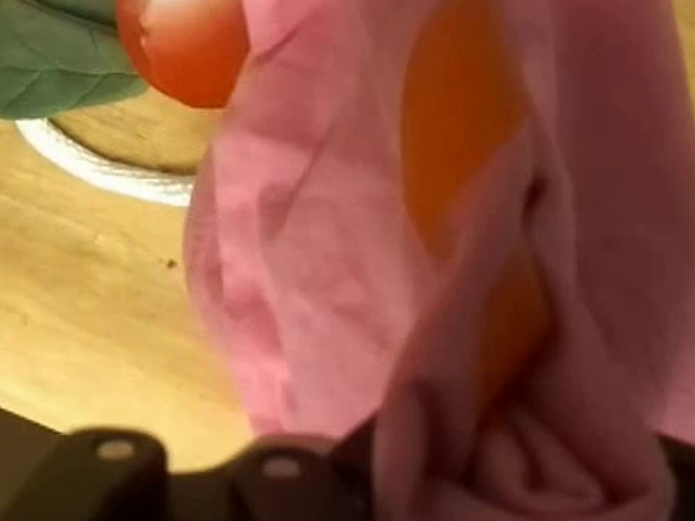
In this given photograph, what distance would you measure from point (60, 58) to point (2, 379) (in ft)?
0.79

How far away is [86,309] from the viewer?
583 millimetres

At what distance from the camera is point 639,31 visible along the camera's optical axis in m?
0.18

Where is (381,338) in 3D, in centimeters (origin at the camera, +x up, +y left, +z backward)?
(-1.3, -0.5, -18.3)

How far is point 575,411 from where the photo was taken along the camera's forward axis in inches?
5.55

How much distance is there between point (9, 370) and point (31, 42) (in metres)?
0.24

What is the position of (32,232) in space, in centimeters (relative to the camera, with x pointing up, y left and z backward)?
(1.4, 15.9, -55.3)

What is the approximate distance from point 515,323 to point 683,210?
4.9cm

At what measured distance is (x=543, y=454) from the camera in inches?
5.41

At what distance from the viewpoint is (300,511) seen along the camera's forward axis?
0.381 ft

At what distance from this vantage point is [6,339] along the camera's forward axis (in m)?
0.60

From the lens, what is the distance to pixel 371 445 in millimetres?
131

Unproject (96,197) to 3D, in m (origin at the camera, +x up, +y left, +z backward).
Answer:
(0.031, 0.122, -0.537)

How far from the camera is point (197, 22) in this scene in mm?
402

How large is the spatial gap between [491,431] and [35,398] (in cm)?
53.0

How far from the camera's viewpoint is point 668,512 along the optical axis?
124 millimetres
